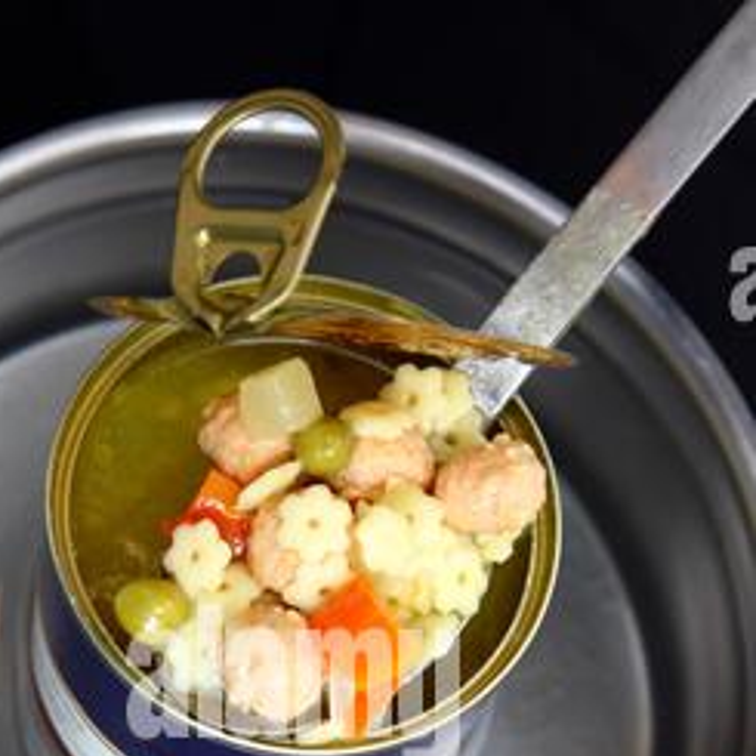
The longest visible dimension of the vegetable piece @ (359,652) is 22 millimetres.
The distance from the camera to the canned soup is 459 millimetres.
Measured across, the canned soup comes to 67 millimetres.
